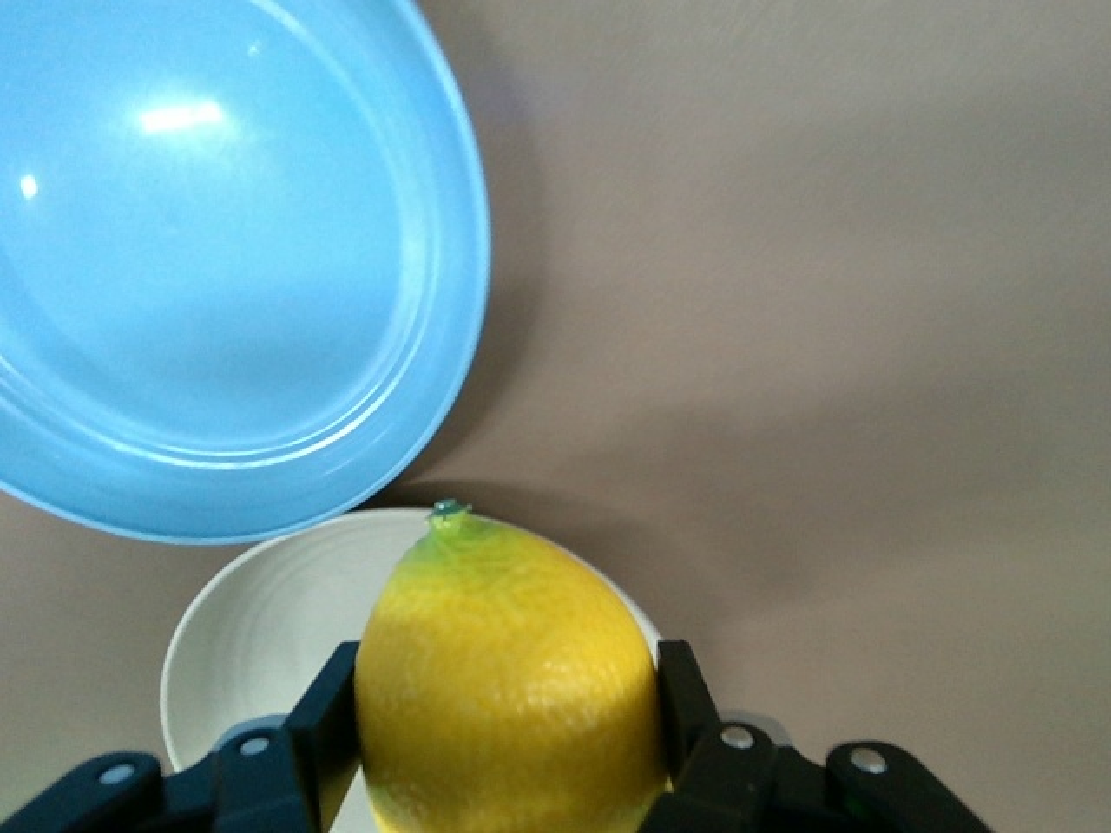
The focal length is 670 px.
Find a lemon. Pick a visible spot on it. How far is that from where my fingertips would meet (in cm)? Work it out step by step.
Where the fingertips would meet: at (515, 663), depth ≈ 16.4 cm
Lemon: at (507, 710), depth ≈ 11.5 cm
Forward = object depth - fingertip depth = 11.5 - 16.4 = -4.9 cm
Right of the fingertips ≈ 0.2 cm
Down from the fingertips ≈ -1.0 cm
Straight-line distance = √(forward² + right² + down²) = √((-4.9)² + 0.2² + (-1.0)²) = 5.0 cm
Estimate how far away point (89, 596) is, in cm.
27.6
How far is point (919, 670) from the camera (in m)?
0.285
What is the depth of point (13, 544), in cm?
26.6
